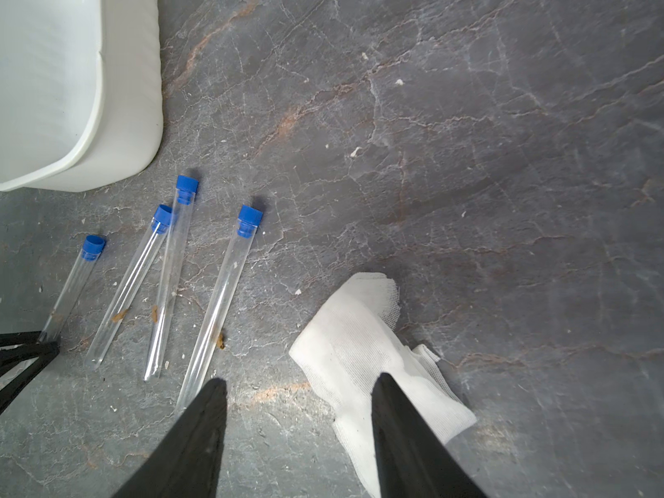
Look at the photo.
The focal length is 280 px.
<question>What about the white gauze cloth at (352, 328), within 10 cm of the jaw tips? (Y/N)</question>
<answer>Y</answer>
